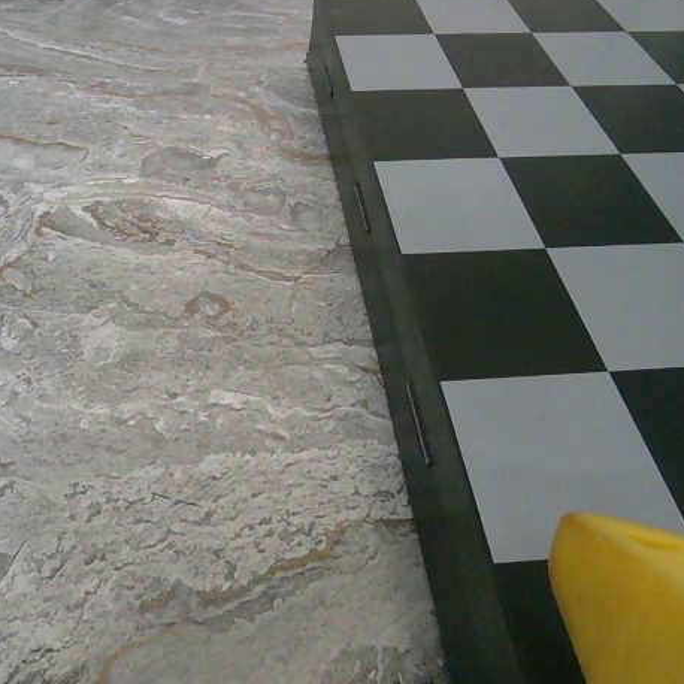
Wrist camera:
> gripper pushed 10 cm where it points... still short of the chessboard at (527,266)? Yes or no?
No
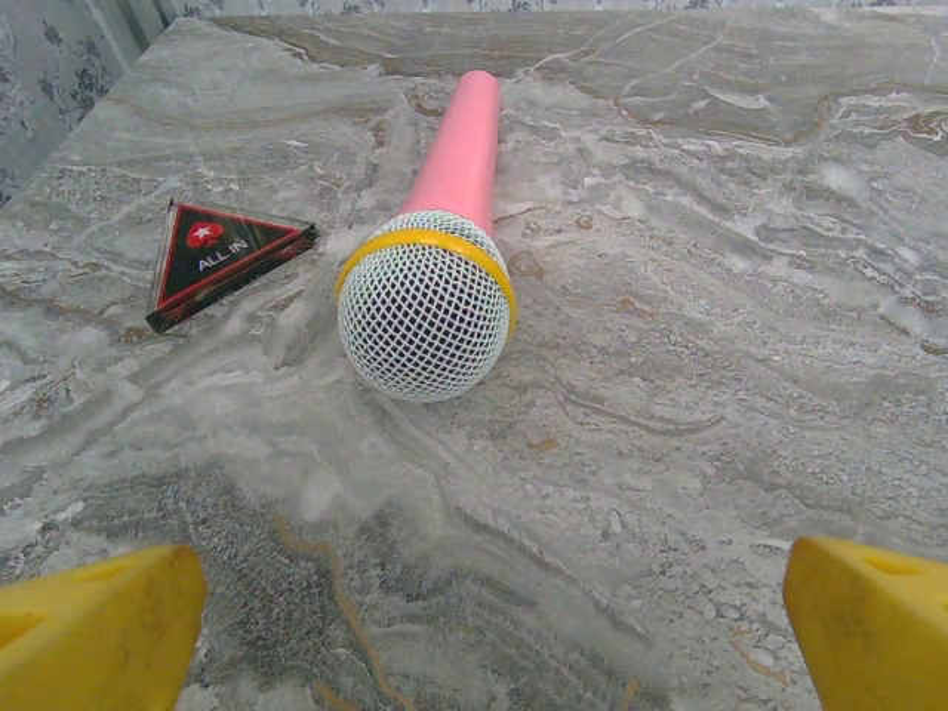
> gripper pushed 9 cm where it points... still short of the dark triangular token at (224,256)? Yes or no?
Yes
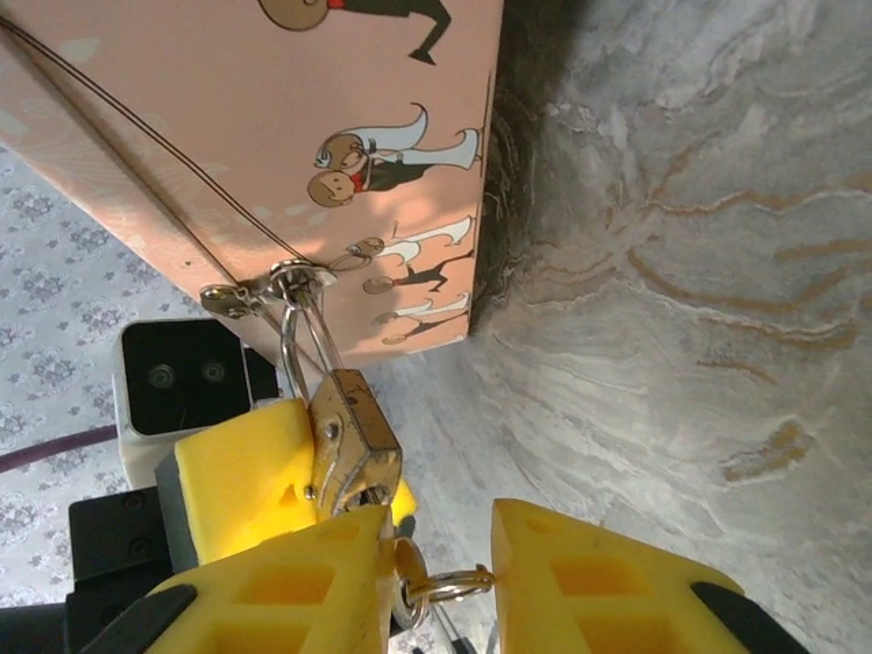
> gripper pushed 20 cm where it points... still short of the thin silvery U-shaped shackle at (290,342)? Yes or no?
No
